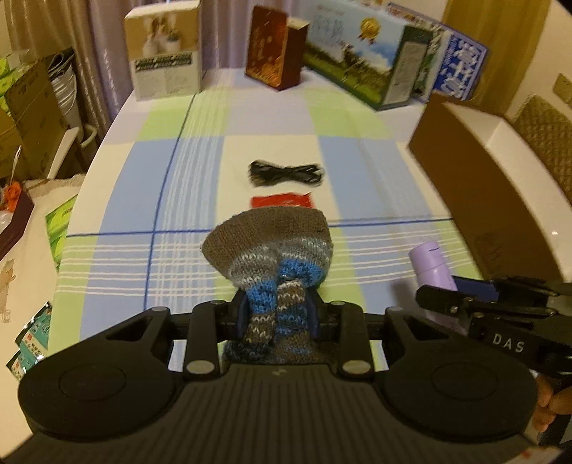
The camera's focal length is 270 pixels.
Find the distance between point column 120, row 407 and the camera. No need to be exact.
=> ~0.04m
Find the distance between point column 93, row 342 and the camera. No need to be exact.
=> ~0.06m
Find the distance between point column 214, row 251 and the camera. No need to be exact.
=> ~0.14m
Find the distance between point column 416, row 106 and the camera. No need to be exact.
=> ~0.54m
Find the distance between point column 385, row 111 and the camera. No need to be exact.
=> ~0.49m
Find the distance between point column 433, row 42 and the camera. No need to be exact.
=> ~0.43m
